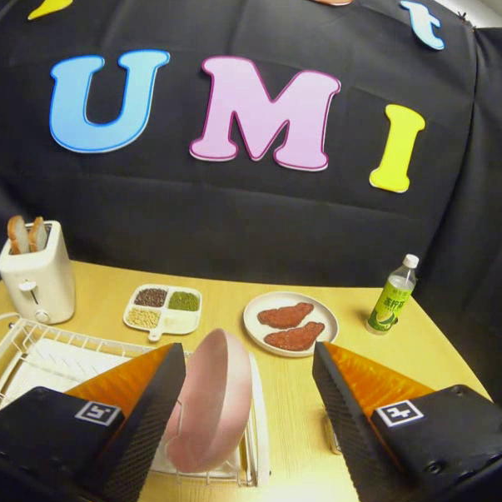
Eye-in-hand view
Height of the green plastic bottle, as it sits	0.192 meters
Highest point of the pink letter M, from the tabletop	0.578 meters
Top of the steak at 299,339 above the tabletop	0.021 meters
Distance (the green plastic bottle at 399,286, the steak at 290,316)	0.234 meters
